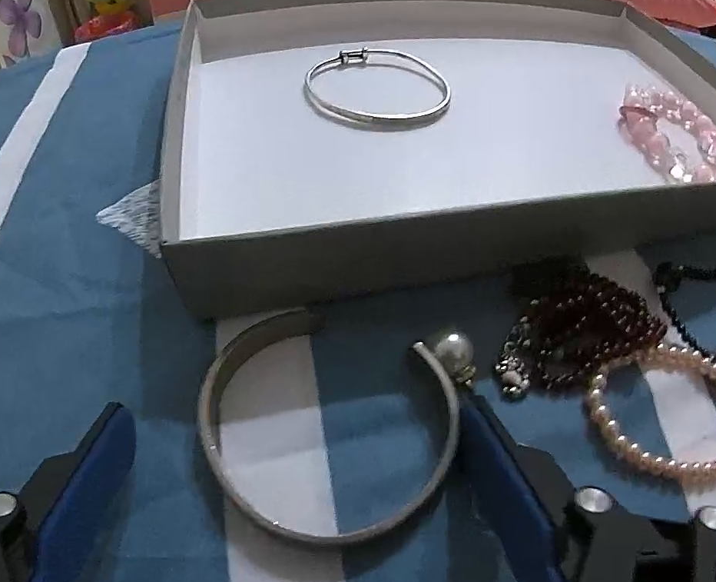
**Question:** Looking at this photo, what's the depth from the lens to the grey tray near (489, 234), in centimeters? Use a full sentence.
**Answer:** From where the picture was taken, the grey tray near (489, 234) is about 13.3 cm away.

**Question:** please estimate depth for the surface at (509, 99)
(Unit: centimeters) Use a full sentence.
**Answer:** The depth of the surface at (509, 99) is 22.3 cm.

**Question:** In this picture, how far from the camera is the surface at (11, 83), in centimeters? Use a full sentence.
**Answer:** The z-distance from the camera to the surface at (11, 83) is 25.4 cm.

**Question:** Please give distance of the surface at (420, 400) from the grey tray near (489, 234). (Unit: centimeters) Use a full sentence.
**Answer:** The 3D distance between the surface at (420, 400) and the grey tray near (489, 234) comes to 5.0 cm.

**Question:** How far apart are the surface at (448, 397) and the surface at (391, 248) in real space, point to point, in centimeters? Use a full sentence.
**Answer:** From the surface at (448, 397) to the surface at (391, 248) it is 4.2 cm.

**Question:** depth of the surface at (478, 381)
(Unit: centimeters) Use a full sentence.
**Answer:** The surface at (478, 381) is at a depth of 13.2 cm.

